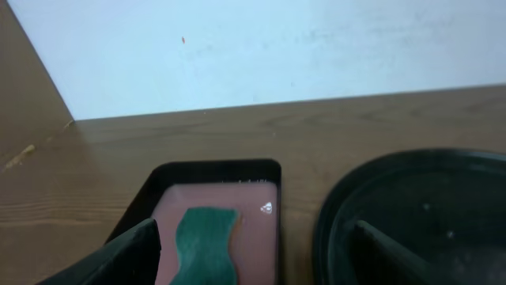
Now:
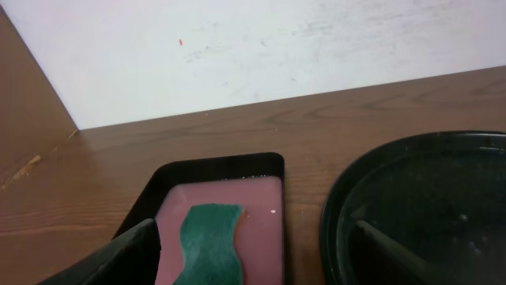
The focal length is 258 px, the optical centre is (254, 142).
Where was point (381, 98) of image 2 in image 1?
[378, 109]
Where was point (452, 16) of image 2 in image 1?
[451, 33]
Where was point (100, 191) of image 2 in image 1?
[95, 186]
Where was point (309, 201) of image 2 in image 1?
[303, 209]
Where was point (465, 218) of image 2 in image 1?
[451, 233]
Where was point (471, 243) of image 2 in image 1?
[456, 259]
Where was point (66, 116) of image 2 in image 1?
[61, 106]
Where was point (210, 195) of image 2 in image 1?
[206, 197]
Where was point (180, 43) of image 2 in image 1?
[183, 41]
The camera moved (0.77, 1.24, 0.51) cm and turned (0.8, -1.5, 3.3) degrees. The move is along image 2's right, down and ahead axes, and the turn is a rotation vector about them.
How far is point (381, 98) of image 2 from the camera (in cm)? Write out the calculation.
In image 1: (378, 109)
Lens distortion: small
Without the rotation = (378, 109) rotated by (-0.8, 1.5, -3.3) degrees = (384, 105)
Disparity in y = 105 − 98 = 7 px, too small to triangulate
Depth by eye ≈ 51.6 cm
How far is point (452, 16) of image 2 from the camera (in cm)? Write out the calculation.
In image 1: (451, 33)
Lens distortion: small
Without the rotation = (451, 33) rotated by (-0.8, 1.5, -3.3) degrees = (454, 24)
Disparity in y = 24 − 16 = 8 px, too small to triangulate
Depth by eye ≈ 50.5 cm
